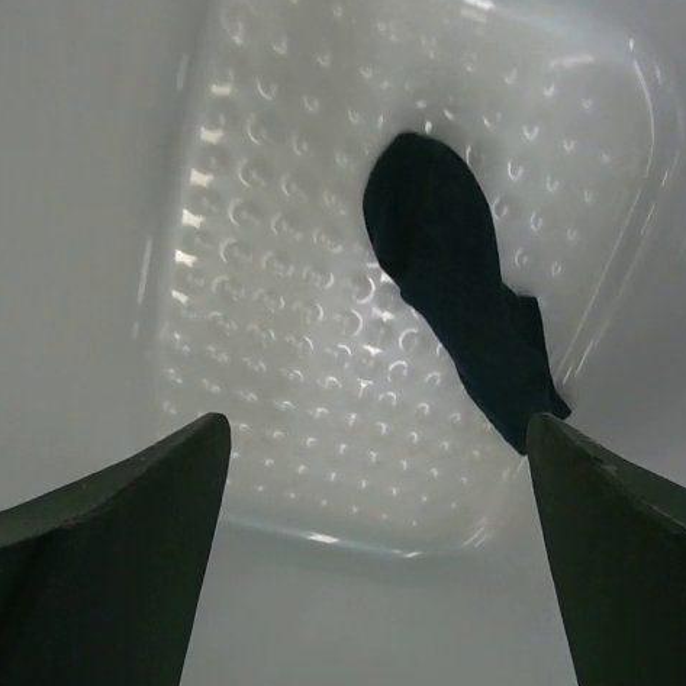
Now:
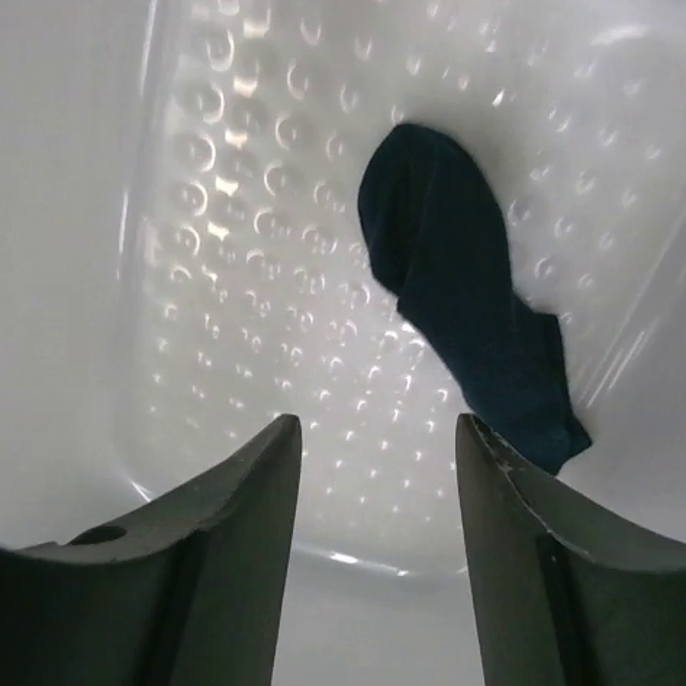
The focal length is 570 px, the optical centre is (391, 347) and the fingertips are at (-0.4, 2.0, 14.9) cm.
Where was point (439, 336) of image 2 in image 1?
[438, 322]
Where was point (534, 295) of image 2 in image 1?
[515, 281]
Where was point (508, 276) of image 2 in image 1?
[497, 264]
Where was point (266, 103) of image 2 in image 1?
[281, 119]
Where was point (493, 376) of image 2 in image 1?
[487, 356]
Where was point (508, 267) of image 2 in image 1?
[497, 257]
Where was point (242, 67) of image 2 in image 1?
[261, 88]
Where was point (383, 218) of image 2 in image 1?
[386, 216]
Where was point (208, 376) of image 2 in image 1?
[221, 371]
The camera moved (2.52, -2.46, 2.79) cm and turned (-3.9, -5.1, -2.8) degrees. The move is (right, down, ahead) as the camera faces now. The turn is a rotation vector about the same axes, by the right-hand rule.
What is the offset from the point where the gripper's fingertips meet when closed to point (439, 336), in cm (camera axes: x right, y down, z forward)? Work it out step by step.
Match in image 1: (438, 322)
Lens distortion: small
Corrected for the turn = (438, 322) rotated by (3.9, 5.1, 2.8) degrees = (492, 286)
Shift in x = 492 - 439 = 53 px
Pixels from centre = 492 - 391 = 101 px
Depth = (focal length · move right - pixels from centre · move ahead) / shift = (570 · 2.52 - 101 · 2.79) / 53 = (1436.4 - 281.79) / 53 = 1154.61 / 53 = 21.8 cm
Right of the camera = (x - centre x) · depth / focal length = (439 - 391) · 21.8 / 570 = 1.8 cm
Down from the camera = (y - centre y) · depth / focal length = (336 - 347) · 21.8 / 570 = -0.4 cm
From the fingertips = (right, down, depth) - fingertips = (1.8, -0.4, 21.8) - (-0.4, 2.0, 14.9) = (2.2, -2.4, 6.9) cm
Between the fingers? no
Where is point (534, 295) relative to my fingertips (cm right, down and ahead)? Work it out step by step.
Match in image 1: (515, 281)
Lens distortion: small
Corrected for the turn = (515, 281) rotated by (3.9, 5.1, 2.8) degrees = (575, 247)
Shift in y = 247 - 295 = -48 px
Pixels from centre = 247 - 347 = -100 px
Depth = (focal length · move down - pixels from centre · move ahead) / shift = (570 · (-2.46) - (-100) · 2.79) / (-48) = (-1402.2 - (-279)) / (-48) = -1123.2 / (-48) = 23.4 cm
Right of the camera = (x - centre x) · depth / focal length = (534 - 391) · 23.4 / 570 = 5.9 cm
Down from the camera = (y - centre y) · depth / focal length = (295 - 347) · 23.4 / 570 = -2.1 cm
From the fingertips = (right, down, depth) - fingertips = (5.9, -2.1, 23.4) - (-0.4, 2.0, 14.9) = (6.3, -4.1, 8.5) cm
Between the fingers? no
